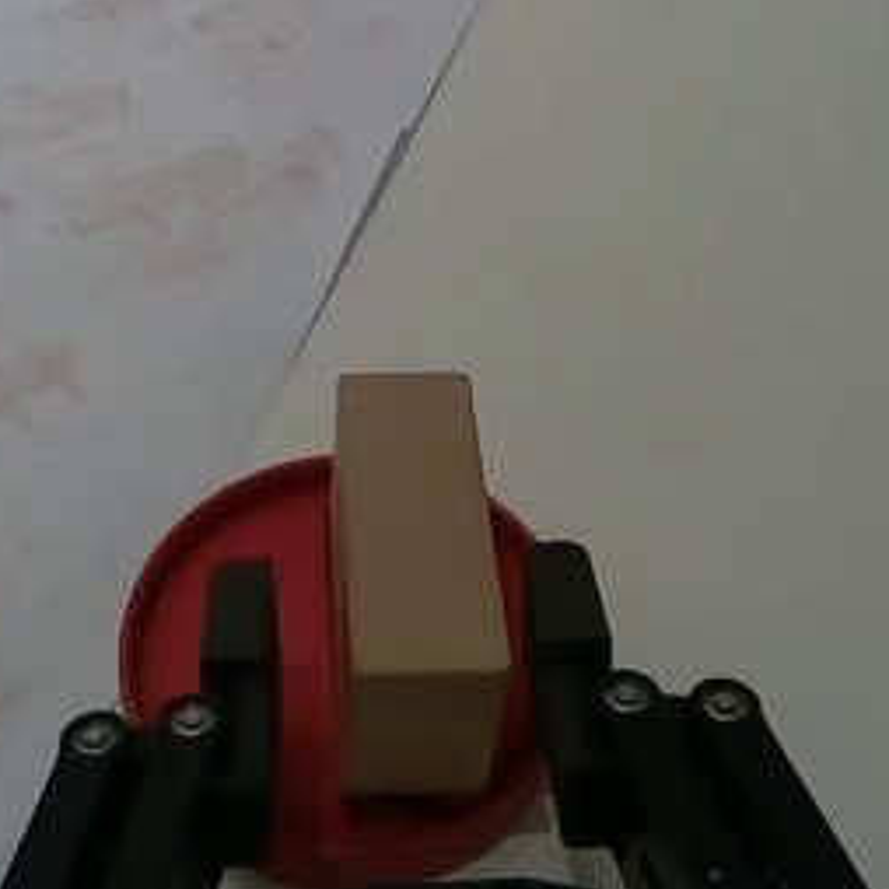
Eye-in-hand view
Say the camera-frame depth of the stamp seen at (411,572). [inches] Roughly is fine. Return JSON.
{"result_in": 6}
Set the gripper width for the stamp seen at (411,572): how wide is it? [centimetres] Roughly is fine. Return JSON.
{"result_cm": 2}
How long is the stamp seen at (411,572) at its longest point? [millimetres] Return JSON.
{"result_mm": 51}
